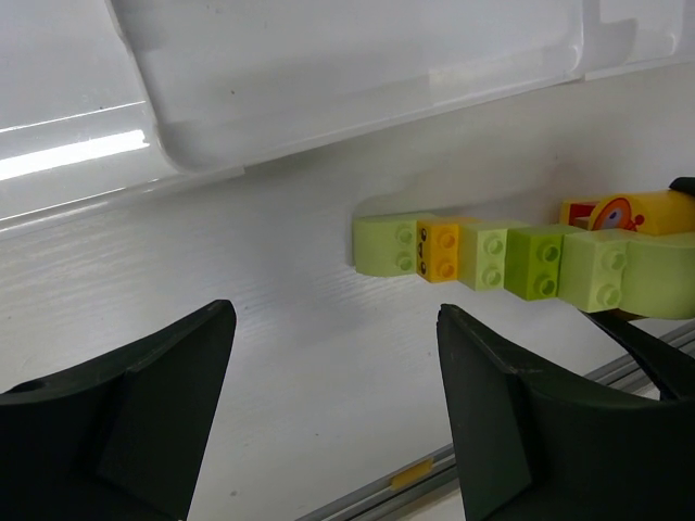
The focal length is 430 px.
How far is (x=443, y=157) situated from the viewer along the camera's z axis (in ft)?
0.850

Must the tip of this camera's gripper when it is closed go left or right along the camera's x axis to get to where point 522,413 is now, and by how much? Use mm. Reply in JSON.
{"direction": "right", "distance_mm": 37}

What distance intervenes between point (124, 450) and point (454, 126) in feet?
0.778

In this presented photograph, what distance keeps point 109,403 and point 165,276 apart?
15.6cm

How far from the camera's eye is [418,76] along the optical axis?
0.237 meters

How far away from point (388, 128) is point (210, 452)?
0.721ft

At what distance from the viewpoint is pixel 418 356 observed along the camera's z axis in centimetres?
29.5

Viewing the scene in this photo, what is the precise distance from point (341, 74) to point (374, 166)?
52mm

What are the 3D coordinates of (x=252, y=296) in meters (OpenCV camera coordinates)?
(-0.054, 0.018, 0.241)

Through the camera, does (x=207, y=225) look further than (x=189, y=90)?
Yes

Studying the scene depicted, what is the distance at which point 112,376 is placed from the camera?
8.1cm

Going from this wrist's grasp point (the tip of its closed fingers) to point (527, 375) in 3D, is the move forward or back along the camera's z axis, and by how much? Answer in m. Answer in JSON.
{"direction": "back", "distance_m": 0.067}

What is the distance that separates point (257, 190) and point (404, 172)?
87mm

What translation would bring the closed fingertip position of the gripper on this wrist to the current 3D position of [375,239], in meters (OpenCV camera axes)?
(0.021, -0.031, 0.089)

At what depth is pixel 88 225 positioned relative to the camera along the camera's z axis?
0.201m

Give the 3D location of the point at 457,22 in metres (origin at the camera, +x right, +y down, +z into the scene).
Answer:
(0.061, -0.135, 0.236)

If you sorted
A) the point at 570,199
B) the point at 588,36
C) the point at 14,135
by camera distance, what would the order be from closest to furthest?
the point at 14,135, the point at 588,36, the point at 570,199

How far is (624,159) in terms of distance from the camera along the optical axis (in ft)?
1.027

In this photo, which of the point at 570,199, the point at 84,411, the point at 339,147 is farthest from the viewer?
the point at 570,199

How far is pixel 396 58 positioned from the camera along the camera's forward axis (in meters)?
0.230

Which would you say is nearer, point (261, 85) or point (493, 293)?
point (261, 85)

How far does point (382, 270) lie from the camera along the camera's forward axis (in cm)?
24.2

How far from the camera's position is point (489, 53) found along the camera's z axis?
248 mm

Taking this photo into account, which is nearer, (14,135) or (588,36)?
(14,135)

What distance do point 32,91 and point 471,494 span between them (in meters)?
0.223

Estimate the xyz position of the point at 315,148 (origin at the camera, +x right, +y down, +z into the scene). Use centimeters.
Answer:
(-1.7, -6.3, 23.0)

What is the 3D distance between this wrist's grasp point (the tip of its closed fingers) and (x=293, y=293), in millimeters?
103
